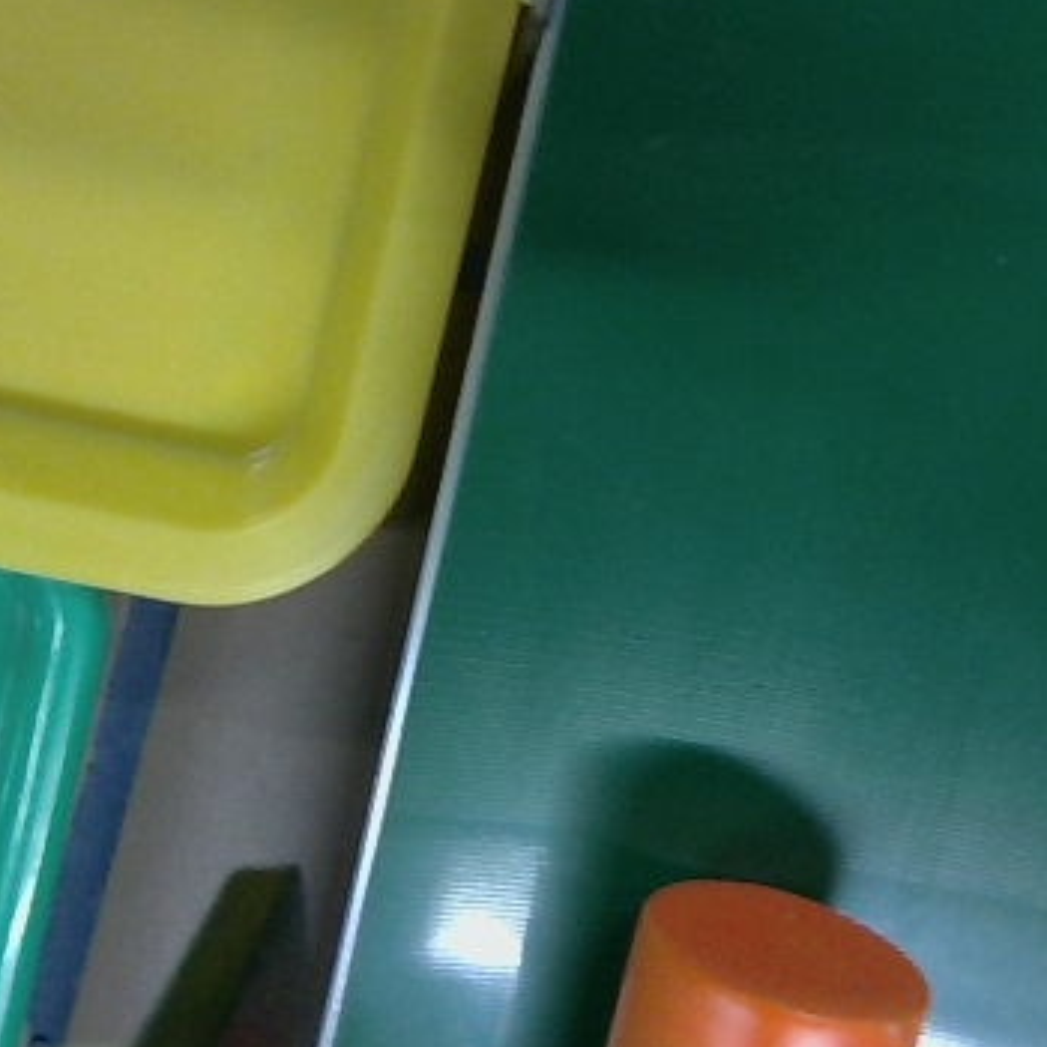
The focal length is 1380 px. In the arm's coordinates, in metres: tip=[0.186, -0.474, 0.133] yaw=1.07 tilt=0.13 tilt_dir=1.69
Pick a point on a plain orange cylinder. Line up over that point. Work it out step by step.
Plain orange cylinder: at (764, 1003)
Going straight down, the gripper lands at: (637, 744)
Gap right in the picture ≈ 0.015 m
Gap up in the picture ≈ -0.031 m
Picture right, in the arm's axes = (cos(yaw), sin(yaw)) = (cos(1.07), sin(1.07)) = (0.480, 0.877)
Picture up, in the arm's axes = (-sin(yaw), cos(yaw)) = (-0.877, 0.480)
Move = gap right · picture right + gap up · picture up = 0.015 · (0.480, 0.877) + (-0.031) · (-0.877, 0.480) = (0.034, -0.002) m
Goal = tip + move = (0.186, -0.474) + (0.034, -0.002) = (0.220, -0.476) m
Distance to move = √(0.034² + (-0.002)²) = 0.034 m
Already lined up (within 0.02 m)? 0.034 ≥ 0.02, so no
